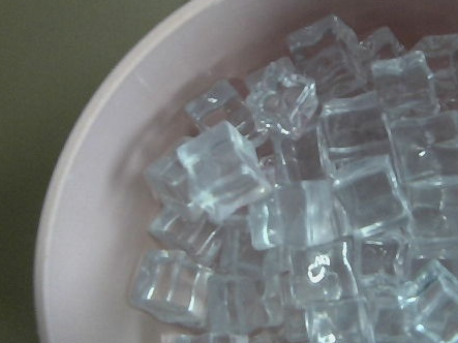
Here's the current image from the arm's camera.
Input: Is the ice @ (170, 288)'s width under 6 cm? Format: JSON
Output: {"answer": true}
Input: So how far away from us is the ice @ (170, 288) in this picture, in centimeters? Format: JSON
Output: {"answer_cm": 18.5}
